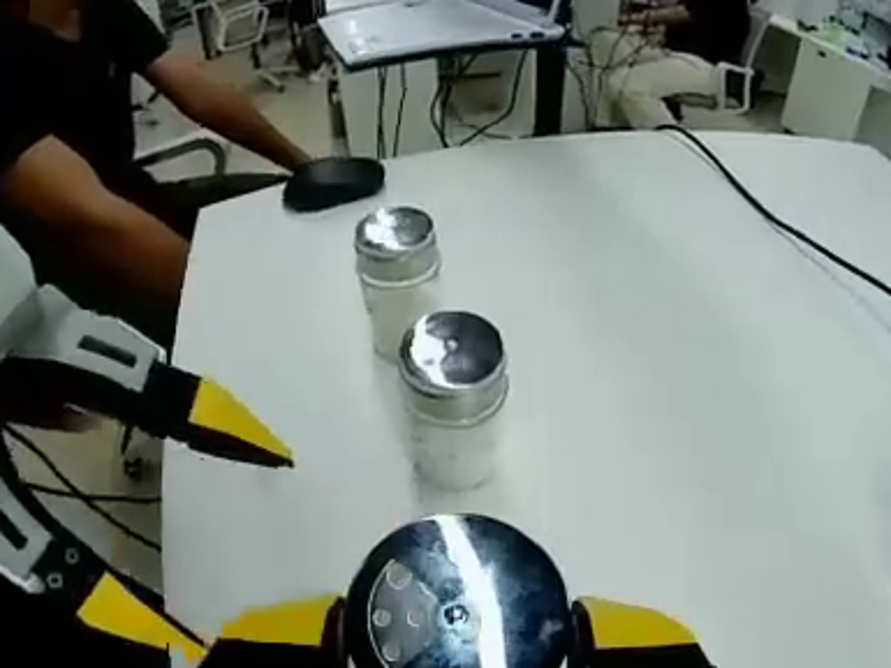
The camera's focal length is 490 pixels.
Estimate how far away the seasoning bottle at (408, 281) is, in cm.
26.1
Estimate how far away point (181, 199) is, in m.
0.704
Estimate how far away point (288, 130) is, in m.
2.291
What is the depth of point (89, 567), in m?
0.121
